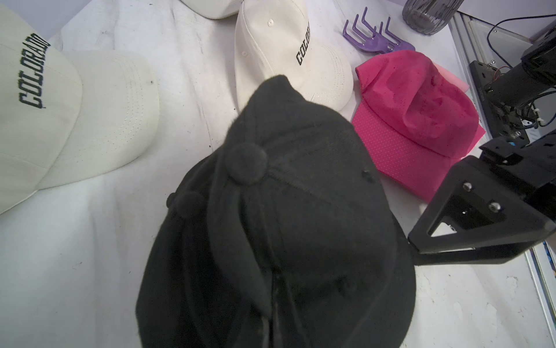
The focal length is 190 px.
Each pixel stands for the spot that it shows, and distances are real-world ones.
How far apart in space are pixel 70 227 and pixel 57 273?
0.04m

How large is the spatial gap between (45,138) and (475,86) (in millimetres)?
720

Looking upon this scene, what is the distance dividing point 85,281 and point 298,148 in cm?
22.5

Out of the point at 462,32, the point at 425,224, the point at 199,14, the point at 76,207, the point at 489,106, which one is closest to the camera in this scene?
the point at 425,224

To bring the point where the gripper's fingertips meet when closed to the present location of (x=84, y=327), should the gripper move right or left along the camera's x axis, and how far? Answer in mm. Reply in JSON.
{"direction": "left", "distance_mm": 159}

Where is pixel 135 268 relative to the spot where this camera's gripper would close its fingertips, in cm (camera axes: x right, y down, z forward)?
(-13.1, 3.6, 9.0)

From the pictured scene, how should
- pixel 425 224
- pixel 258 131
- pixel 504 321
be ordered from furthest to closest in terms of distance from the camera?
pixel 504 321, pixel 425 224, pixel 258 131

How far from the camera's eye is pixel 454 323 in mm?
221

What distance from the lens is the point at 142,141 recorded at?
0.734 ft

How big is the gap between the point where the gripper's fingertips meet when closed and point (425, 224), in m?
0.15

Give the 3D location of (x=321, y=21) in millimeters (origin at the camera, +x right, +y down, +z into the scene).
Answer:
(100, -294, 407)

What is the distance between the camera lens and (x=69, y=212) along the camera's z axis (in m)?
0.19

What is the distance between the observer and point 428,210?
0.17m

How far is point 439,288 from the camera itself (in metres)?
0.23

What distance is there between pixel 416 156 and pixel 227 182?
29.1cm

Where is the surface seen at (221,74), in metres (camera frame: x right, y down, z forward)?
(-0.079, -0.138, 0.298)

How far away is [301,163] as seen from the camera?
0.09 m

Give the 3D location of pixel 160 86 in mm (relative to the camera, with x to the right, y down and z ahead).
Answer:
(-156, -109, 269)

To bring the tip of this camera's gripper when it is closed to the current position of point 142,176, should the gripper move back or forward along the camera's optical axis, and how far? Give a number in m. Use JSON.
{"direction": "forward", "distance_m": 0.124}

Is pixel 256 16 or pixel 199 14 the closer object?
pixel 256 16

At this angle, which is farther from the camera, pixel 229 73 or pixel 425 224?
pixel 229 73

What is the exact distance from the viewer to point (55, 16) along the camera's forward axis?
0.920 feet

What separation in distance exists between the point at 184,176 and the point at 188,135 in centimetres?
5.3

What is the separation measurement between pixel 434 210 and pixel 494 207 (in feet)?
0.12

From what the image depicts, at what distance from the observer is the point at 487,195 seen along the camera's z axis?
153mm

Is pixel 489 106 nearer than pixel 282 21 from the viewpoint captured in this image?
No

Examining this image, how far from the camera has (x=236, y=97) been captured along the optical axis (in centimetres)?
28.6
